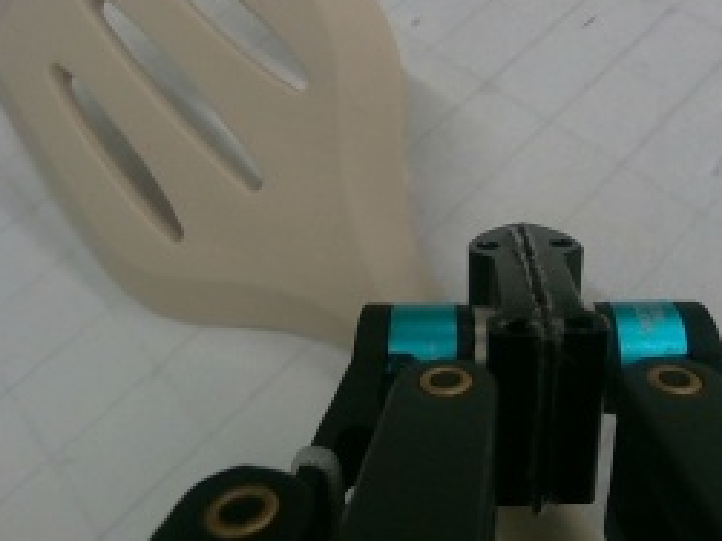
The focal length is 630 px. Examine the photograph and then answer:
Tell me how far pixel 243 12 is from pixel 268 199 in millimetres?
85

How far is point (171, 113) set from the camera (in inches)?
4.99

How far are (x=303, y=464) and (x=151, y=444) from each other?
0.064 metres

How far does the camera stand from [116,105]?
0.132 metres

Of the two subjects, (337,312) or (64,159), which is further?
(64,159)

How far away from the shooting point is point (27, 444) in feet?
0.419

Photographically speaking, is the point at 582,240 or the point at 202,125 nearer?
the point at 582,240

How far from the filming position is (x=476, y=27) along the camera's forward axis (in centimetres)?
15.5

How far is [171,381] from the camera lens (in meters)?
0.126

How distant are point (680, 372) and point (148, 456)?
0.094 meters

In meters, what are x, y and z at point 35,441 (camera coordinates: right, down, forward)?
(-0.060, 0.032, 0.127)

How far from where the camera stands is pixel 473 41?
0.502 ft

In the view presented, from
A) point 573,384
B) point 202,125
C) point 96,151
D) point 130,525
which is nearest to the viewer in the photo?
point 573,384

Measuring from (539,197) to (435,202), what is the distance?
0.86 inches

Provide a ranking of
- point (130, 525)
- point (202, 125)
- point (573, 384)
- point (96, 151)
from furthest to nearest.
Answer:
point (202, 125) > point (96, 151) > point (130, 525) > point (573, 384)

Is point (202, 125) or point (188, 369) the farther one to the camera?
point (202, 125)

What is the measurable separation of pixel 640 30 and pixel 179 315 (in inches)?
4.87

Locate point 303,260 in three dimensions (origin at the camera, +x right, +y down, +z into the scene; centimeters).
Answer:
(-1.0, -0.2, 11.8)

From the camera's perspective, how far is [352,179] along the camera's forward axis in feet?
0.375

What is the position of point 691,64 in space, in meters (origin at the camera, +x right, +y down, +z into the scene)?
(0.076, -0.048, 0.134)

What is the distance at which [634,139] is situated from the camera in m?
0.127

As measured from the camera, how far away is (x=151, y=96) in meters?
0.128

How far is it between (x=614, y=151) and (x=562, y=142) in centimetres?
1.1
